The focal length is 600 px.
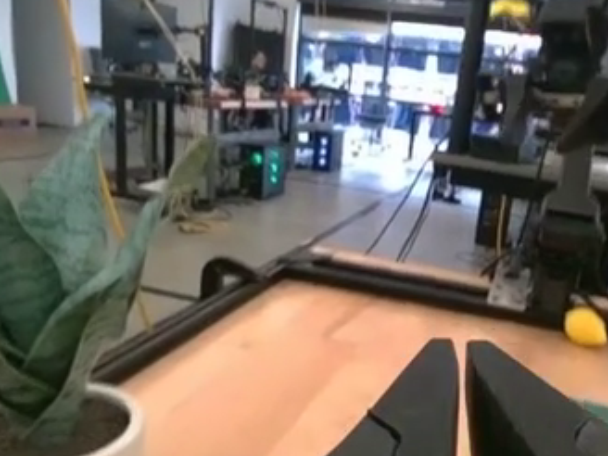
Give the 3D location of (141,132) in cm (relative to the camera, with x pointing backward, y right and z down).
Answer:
(-442.3, -108.1, -64.6)

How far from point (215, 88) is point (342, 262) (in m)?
3.982

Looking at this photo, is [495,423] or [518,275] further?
[518,275]

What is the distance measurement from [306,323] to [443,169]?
0.672 m

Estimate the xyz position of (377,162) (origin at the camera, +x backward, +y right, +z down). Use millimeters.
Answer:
(-5133, 637, -557)

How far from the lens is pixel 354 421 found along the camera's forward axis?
491 millimetres

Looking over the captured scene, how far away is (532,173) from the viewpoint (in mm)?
1099

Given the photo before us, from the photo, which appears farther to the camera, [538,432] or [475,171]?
[475,171]

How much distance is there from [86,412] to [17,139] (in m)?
5.743

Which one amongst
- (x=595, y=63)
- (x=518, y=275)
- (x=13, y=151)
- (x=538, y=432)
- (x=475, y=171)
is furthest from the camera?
(x=13, y=151)

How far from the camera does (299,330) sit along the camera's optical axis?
665mm

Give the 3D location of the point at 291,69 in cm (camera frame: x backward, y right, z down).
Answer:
(-525.3, -7.5, -133.1)

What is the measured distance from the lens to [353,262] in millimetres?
873

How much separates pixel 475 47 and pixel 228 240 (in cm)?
266.9

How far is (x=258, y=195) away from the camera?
4900 millimetres

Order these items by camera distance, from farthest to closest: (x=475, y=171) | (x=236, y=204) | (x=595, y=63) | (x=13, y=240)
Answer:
(x=236, y=204), (x=475, y=171), (x=595, y=63), (x=13, y=240)

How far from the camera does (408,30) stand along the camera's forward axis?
4.893 meters

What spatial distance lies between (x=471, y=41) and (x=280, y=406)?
1.026 metres

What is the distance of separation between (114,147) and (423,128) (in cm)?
233.1

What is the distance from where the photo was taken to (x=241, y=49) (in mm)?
4995

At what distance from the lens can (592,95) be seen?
0.487m

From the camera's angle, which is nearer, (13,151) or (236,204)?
(236,204)

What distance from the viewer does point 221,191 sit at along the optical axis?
4.834 m
